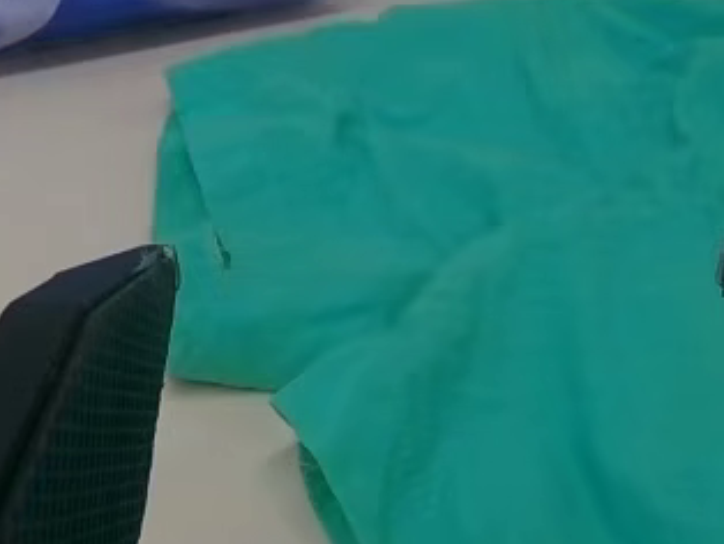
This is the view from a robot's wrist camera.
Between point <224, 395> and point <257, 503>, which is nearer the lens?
Point <257, 503> is the nearer one.

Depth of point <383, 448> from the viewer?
8.4 in from the camera.

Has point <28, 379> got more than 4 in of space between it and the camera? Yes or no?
no

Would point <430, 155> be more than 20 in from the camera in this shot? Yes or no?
no

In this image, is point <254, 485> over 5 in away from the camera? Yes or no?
yes

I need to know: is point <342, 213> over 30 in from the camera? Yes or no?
no

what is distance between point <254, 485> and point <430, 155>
Roughly 6.8 in in a straight line.

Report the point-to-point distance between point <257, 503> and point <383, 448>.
Roughly 1.3 in.

